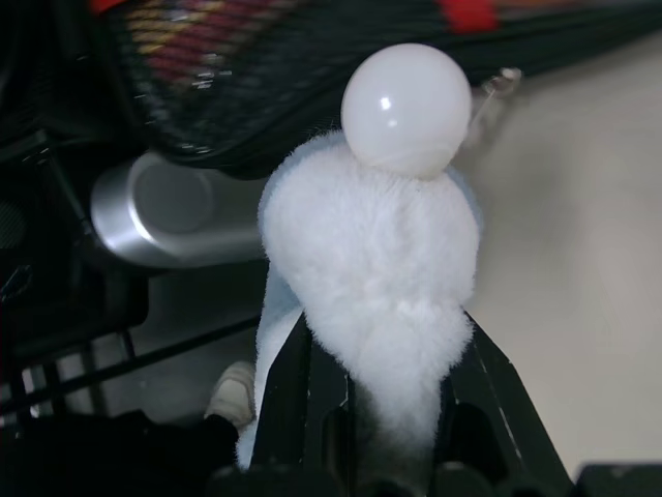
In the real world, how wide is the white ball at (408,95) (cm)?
2.1
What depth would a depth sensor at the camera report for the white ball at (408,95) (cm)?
6.3
